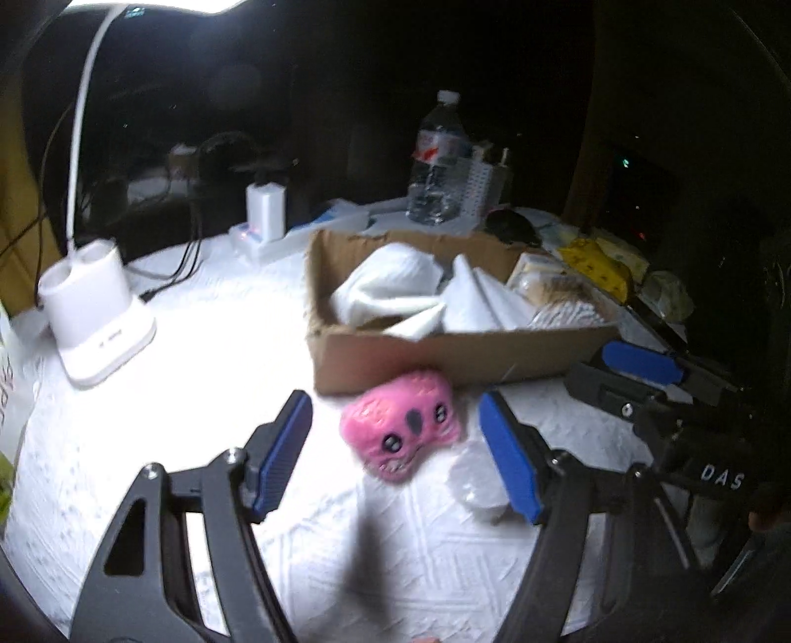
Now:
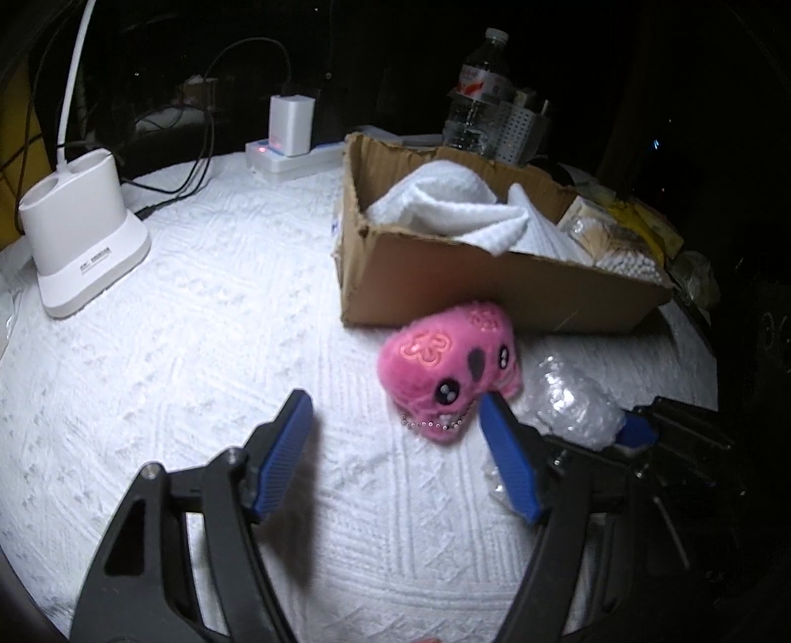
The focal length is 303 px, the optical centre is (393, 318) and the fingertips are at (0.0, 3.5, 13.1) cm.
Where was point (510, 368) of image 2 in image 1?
[448, 421]
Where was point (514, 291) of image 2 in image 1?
[448, 359]
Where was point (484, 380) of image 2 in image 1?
[424, 432]
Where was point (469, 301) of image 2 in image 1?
[412, 371]
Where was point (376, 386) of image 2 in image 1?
[340, 440]
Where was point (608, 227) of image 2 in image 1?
[549, 281]
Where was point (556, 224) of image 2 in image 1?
[505, 282]
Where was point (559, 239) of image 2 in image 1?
[503, 299]
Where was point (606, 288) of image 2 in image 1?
[539, 341]
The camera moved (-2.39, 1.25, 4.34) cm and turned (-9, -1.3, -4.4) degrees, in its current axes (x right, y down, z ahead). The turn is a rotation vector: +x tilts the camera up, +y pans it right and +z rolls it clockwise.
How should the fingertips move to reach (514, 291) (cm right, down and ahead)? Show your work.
In image 1: (448, 359)
Lens distortion: too large to triangulate
Depth ~ 14.7 cm
Right of the camera ~ 6.3 cm
Down from the camera ~ -1.4 cm
From the fingertips = (right, down, depth) - fingertips = (6.3, -1.4, 14.7) - (0.0, 3.5, 13.1) = (6.3, -4.9, 1.6) cm
Between the fingers? no
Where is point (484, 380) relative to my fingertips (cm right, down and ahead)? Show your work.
In image 1: (424, 432)
Lens distortion: small
Without the rotation = (424, 432) rotated by (9, 1.3, 4.4) degrees = (423, 383)
Shift in x = 423 - 484 = -61 px
Pixels from centre = 423 - 393 = 30 px
Depth = (focal length * move right - pixels from centre * move ahead) / shift = (303 * (-2.39) - 30 * 4.34) / (-61) = (-724.17 - 130.2) / (-61) = -854.37 / (-61) = 14.0 cm
Right of the camera ~ 4.4 cm
Down from the camera ~ 3.0 cm
From the fingertips = (right, down, depth) - fingertips = (4.4, 3.0, 14.0) - (0.0, 3.5, 13.1) = (4.4, -0.5, 0.9) cm
Between the fingers? maybe
